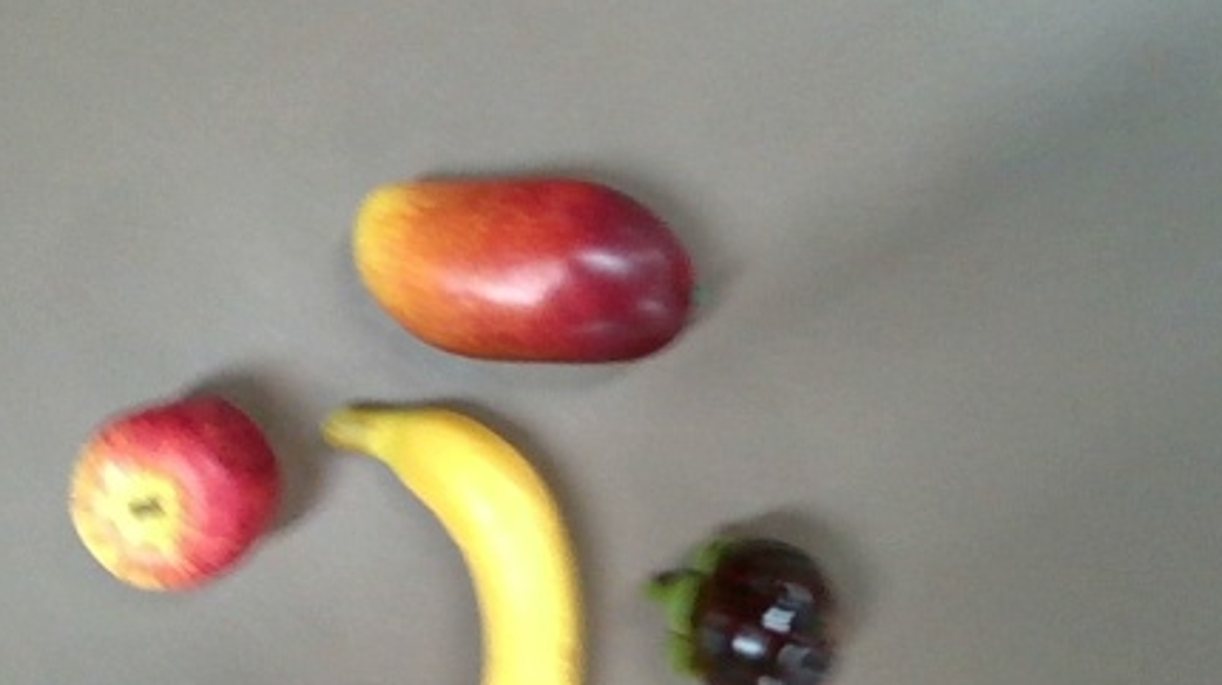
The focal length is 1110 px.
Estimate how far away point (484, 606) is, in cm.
41.2
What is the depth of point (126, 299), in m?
0.443
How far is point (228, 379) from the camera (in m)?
0.444
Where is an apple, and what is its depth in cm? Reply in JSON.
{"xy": [177, 481], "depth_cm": 38.9}
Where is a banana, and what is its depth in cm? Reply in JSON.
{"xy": [473, 481], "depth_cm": 40.3}
